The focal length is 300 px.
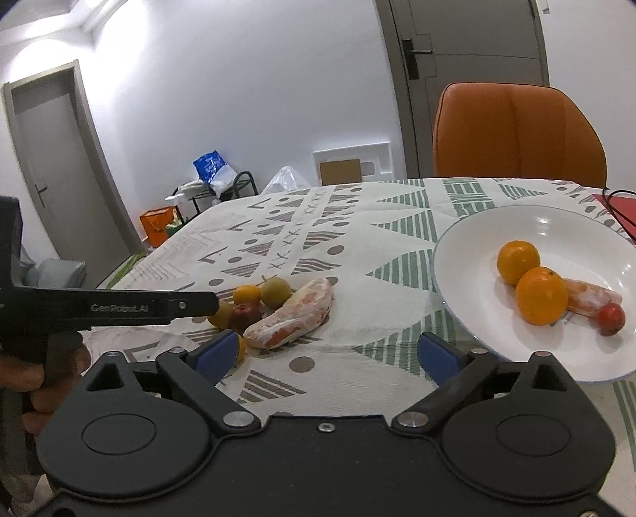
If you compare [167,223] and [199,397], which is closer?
[199,397]

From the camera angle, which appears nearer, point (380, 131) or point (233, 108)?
point (380, 131)

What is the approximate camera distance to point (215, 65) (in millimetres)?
1496

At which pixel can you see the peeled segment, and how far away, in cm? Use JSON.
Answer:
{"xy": [291, 320], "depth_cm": 22.2}

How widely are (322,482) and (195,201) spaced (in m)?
2.239

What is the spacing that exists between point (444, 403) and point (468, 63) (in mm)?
1669

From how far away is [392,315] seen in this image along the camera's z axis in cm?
22.4

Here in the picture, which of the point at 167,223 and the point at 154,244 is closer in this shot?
the point at 167,223

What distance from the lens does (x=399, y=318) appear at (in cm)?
21.9

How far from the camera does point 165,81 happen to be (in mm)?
1622

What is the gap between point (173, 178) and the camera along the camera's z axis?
2.088m

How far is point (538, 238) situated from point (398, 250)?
0.143m

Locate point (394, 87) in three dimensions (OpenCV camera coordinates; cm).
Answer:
(35.7, -93.0, 135.4)

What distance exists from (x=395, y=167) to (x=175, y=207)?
5.203 feet

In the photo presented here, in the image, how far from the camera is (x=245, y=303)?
0.834ft

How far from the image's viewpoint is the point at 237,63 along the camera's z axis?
1.467m

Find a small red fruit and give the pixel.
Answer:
(611, 318)

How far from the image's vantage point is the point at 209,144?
184.4cm

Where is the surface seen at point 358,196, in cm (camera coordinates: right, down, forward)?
(4.7, -10.0, 43.9)
